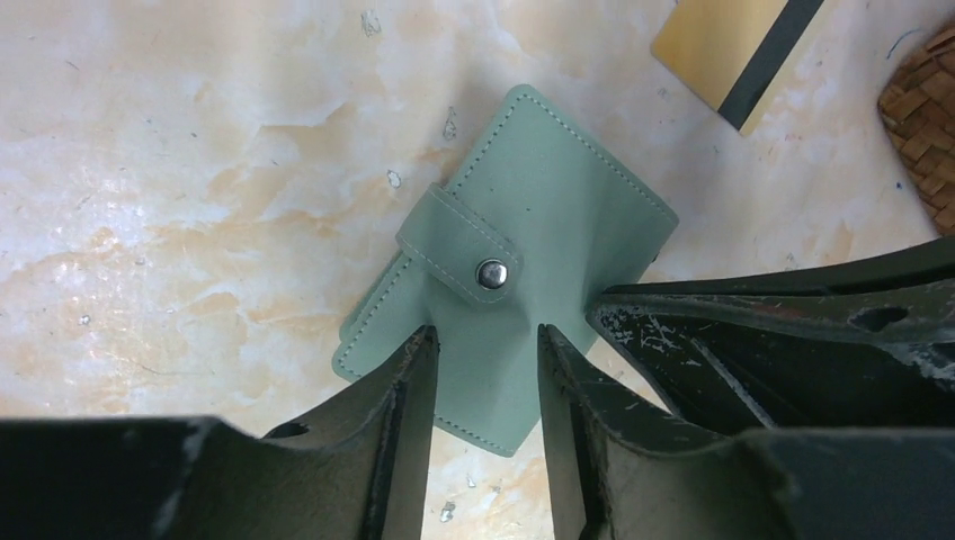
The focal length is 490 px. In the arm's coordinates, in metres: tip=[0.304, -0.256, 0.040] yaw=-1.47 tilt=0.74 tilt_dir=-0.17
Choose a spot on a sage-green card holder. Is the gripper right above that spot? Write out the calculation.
Sage-green card holder: at (545, 227)
Where the gripper would land: (480, 326)
Error right in the image: about 0.020 m
Error up in the image: about 0.031 m
Image right, in the arm's axes = (cos(yaw), sin(yaw)) = (cos(-1.47), sin(-1.47)) = (0.101, -0.995)
Image up, in the arm's axes = (-sin(yaw), cos(yaw)) = (0.995, 0.101)
Move = error right * image right + error up * image up = 0.020 * (0.101, -0.995) + 0.031 * (0.995, 0.101) = (0.033, -0.017) m
Target = tip + move = (0.304, -0.256) + (0.033, -0.017) = (0.337, -0.273) m
Length of the move = sqrt(0.033^2 + (-0.017)^2) = 0.037 m
Lined up (within 0.02 m)? 0.037 >= 0.02, so no
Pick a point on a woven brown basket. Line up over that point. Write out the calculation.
Woven brown basket: at (917, 100)
Where the gripper would land: (480, 326)
Error right in the image: about 0.172 m
Error up in the image: about 0.078 m
Image right, in the arm's axes = (cos(yaw), sin(yaw)) = (cos(-1.47), sin(-1.47)) = (0.101, -0.995)
Image up, in the arm's axes = (-sin(yaw), cos(yaw)) = (0.995, 0.101)
Move = error right * image right + error up * image up = 0.172 * (0.101, -0.995) + 0.078 * (0.995, 0.101) = (0.095, -0.163) m
Target = tip + move = (0.304, -0.256) + (0.095, -0.163) = (0.399, -0.419) m
Length of the move = sqrt(0.095^2 + (-0.163)^2) = 0.189 m
Lined up to begin with (within 0.02 m)? 0.189 >= 0.02, so no
